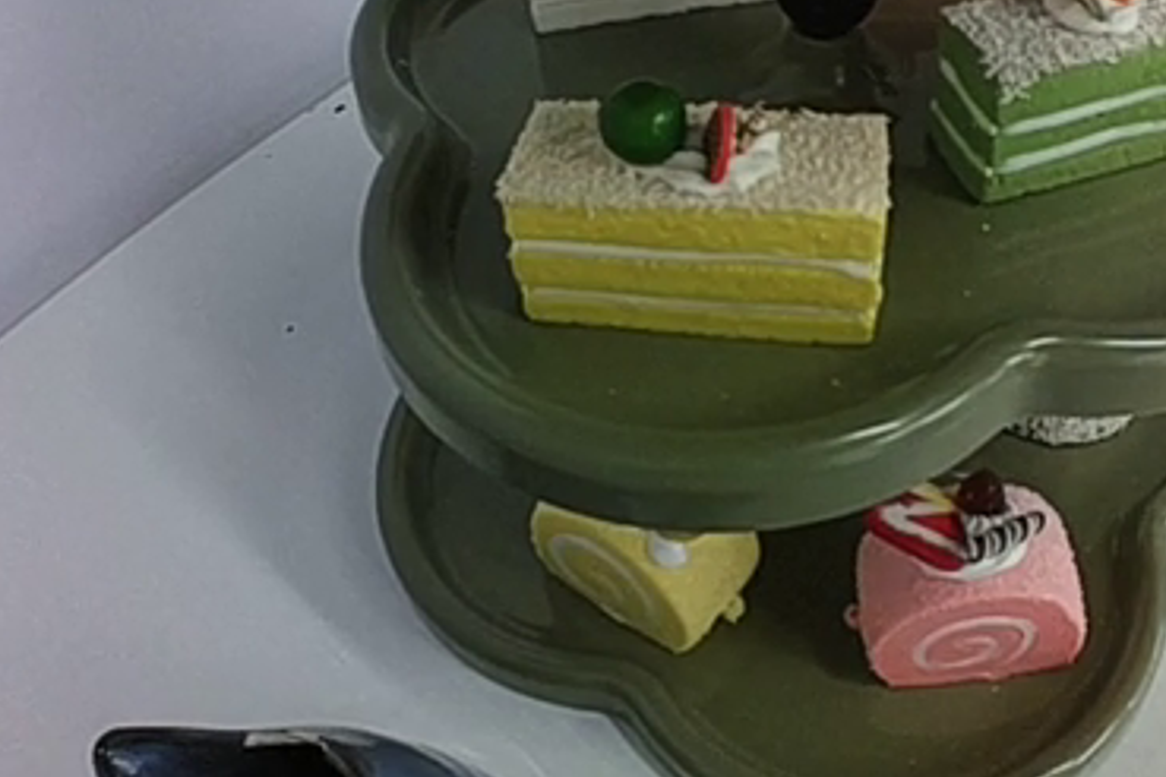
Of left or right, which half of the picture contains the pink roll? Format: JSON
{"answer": "right"}

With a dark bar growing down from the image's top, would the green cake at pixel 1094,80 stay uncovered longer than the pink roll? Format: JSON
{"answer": "no"}

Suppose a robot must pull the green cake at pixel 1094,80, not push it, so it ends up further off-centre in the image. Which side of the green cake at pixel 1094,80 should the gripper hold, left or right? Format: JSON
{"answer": "right"}

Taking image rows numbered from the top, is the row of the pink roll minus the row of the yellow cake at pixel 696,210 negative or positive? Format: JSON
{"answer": "positive"}

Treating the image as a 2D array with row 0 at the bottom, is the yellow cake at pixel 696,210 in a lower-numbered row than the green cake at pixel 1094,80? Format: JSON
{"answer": "yes"}

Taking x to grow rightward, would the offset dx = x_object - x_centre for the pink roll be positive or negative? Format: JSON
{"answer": "positive"}

